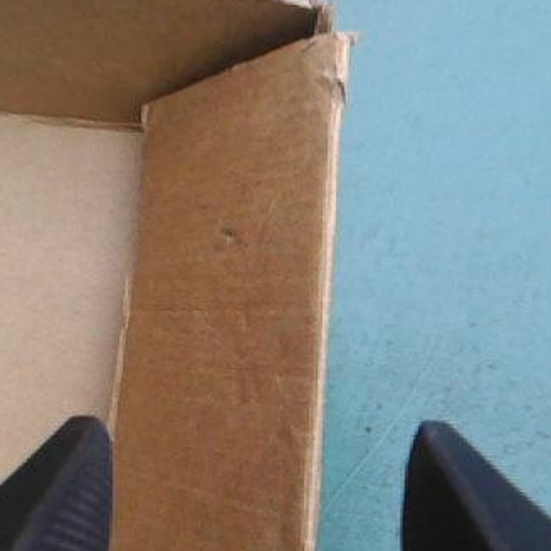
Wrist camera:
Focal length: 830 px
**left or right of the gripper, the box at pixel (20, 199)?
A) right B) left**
B

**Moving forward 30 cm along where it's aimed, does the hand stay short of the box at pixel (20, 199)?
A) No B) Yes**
A

